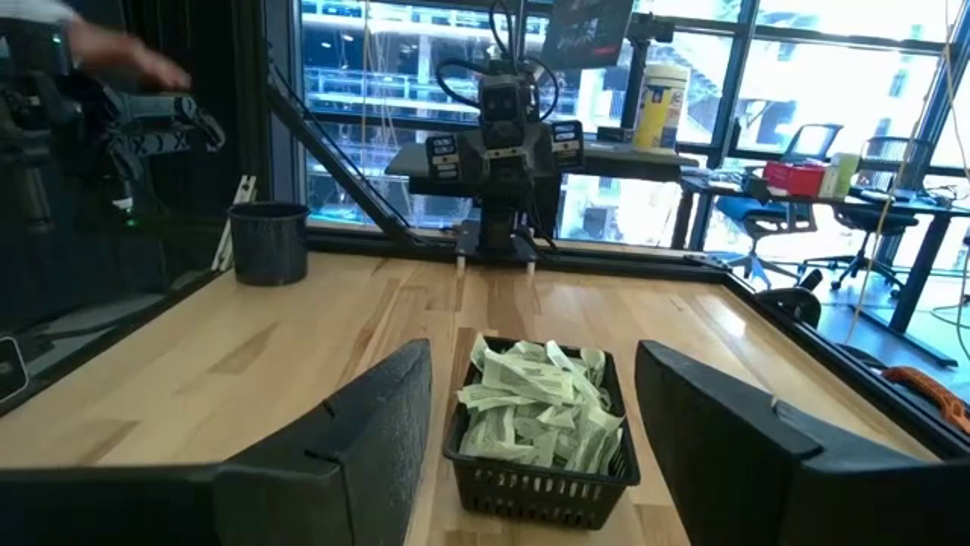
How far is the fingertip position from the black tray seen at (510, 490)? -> 0.21 m
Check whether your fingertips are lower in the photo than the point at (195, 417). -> no
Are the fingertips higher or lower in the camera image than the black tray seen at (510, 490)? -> higher
